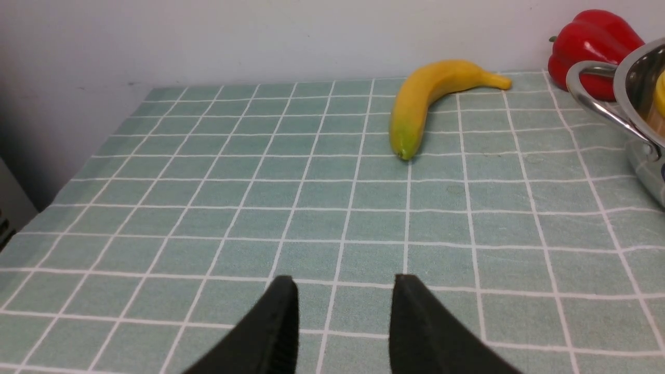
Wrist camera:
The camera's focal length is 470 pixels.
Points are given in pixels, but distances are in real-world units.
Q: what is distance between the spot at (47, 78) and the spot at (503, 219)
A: 577 millimetres.
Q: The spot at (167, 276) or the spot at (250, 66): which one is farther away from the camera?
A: The spot at (250, 66).
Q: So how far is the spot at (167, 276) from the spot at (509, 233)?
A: 246 millimetres.
